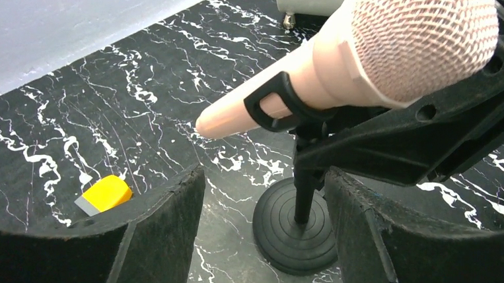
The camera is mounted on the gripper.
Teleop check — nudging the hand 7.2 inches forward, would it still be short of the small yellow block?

no

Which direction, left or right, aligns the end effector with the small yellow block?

left

